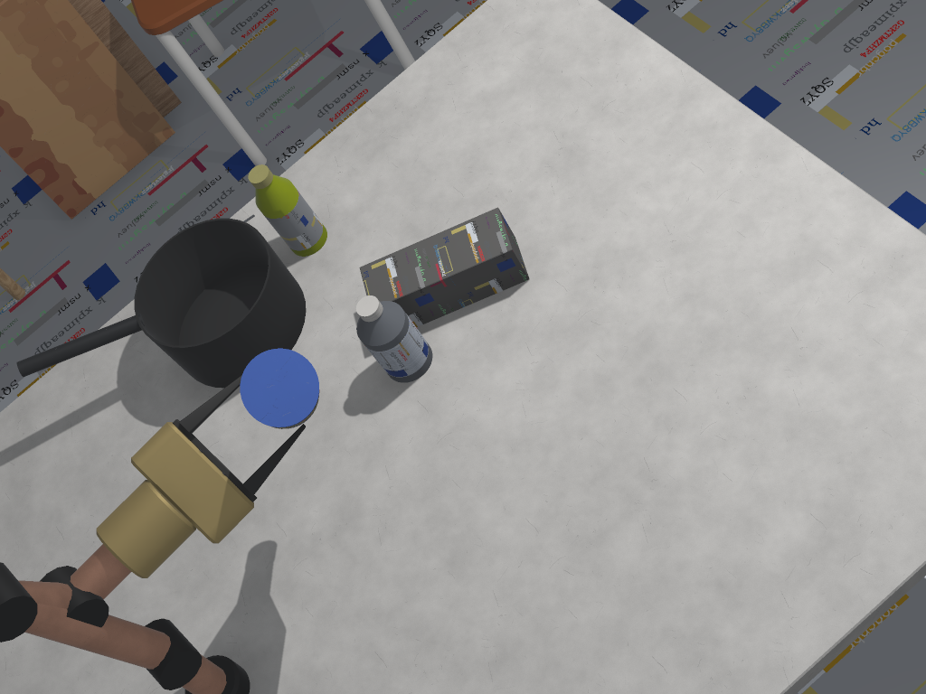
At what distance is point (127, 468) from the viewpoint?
2.062 meters

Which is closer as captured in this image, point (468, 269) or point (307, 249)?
point (468, 269)

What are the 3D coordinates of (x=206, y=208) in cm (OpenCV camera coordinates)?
(-54.7, -29.6, 329.7)

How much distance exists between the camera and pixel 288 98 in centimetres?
337.9

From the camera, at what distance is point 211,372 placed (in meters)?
2.036

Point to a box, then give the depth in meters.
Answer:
(448,268), 1.950 meters

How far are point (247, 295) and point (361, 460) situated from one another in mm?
339

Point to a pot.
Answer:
[205,304]

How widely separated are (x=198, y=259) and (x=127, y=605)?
0.486 metres

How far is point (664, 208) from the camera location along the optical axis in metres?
1.970

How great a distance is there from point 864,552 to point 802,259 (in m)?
0.387

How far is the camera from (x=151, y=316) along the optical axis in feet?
6.821

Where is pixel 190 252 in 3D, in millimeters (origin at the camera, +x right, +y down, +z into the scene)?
(-373, -129, 2115)

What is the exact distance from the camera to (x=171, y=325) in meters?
2.127

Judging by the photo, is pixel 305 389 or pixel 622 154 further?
pixel 622 154

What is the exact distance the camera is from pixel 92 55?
3203 mm

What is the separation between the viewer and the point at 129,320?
203.5cm

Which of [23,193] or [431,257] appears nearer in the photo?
[431,257]

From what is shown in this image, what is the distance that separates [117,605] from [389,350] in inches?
18.78
